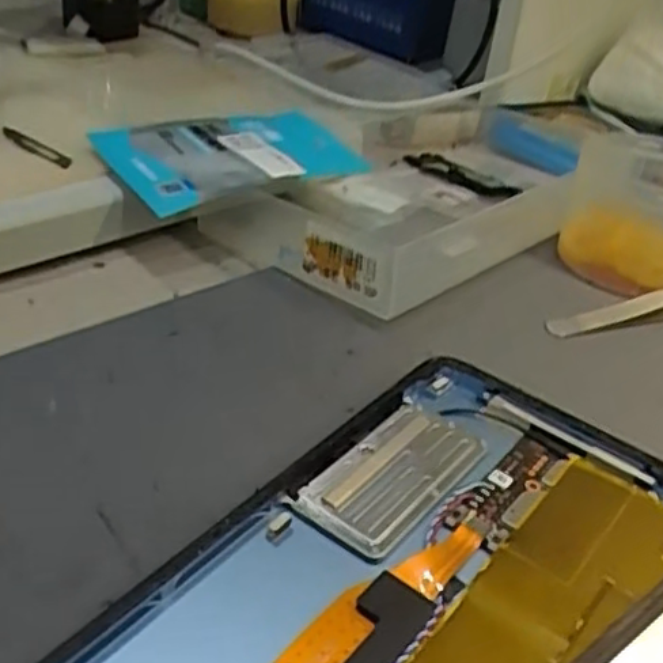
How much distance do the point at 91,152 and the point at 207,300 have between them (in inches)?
3.61

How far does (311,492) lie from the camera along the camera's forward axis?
23.0cm

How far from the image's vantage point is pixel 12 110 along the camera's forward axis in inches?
15.38

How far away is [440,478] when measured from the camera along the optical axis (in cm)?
23.9

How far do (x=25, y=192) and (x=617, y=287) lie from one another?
0.789 feet

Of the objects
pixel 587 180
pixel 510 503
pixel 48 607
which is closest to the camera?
pixel 48 607

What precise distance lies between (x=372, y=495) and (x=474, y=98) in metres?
0.303

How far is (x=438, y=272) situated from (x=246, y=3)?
37.3 centimetres

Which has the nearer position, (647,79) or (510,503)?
(510,503)

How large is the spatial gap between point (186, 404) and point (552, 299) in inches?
6.21

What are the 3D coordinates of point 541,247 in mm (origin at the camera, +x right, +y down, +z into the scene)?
(92, -37, 379)

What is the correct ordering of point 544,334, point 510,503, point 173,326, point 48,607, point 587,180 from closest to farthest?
point 48,607, point 510,503, point 173,326, point 544,334, point 587,180

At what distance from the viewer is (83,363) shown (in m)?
0.272

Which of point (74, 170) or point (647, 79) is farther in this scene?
point (647, 79)

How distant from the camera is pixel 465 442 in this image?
0.840 feet

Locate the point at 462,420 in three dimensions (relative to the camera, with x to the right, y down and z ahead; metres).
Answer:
(0.040, 0.027, 0.265)

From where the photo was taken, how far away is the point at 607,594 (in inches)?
8.27

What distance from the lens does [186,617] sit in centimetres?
20.2

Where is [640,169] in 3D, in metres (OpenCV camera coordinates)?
(0.136, -0.072, 0.381)

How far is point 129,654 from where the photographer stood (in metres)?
0.191

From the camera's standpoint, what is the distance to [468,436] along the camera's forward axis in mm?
259

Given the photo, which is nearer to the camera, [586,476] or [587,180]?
[586,476]

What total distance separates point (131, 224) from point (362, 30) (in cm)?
33.5
